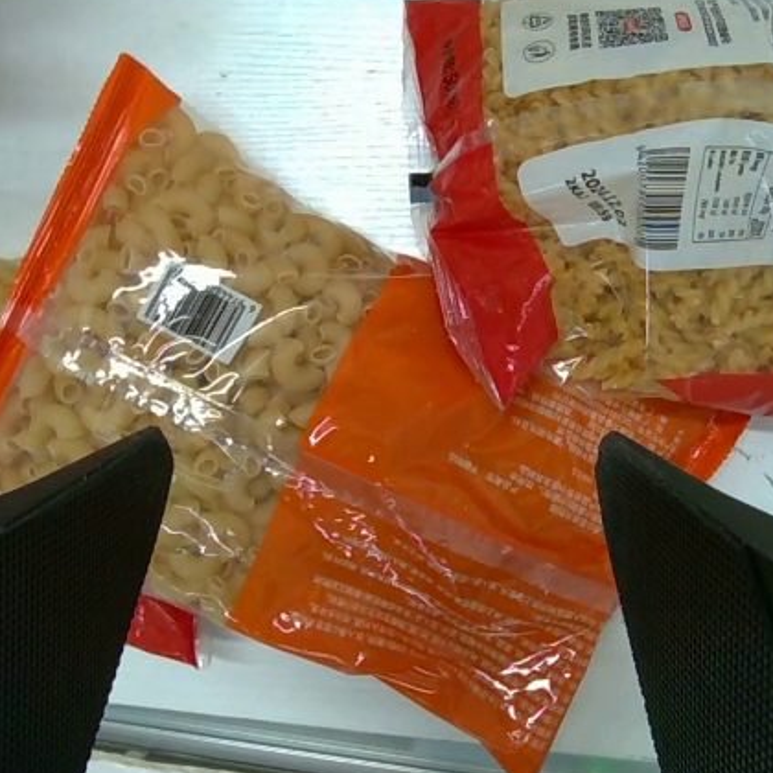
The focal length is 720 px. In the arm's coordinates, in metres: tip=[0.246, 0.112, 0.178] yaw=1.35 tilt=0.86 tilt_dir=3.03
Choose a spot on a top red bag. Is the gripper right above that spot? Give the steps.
Top red bag: at (718, 186)
Spot straight below the gripper: (435, 401)
Error right in the picture: about 0.091 m
Error up in the picture: about 0.071 m
Picture right, in the arm's axes = (cos(yaw), sin(yaw)) = (cos(1.35), sin(1.35)) = (0.219, 0.976)
Picture up, in the arm's axes = (-sin(yaw), cos(yaw)) = (-0.976, 0.219)
Move = error right * picture right + error up * picture up = 0.091 * (0.219, 0.976) + 0.071 * (-0.976, 0.219) = (-0.049, 0.104) m
Goal = tip + move = (0.246, 0.112) + (-0.049, 0.104) = (0.197, 0.216) m
Length of the move = sqrt((-0.049)^2 + 0.104^2) = 0.115 m
Lined up (within 0.02 m)? 0.115 >= 0.02, so no
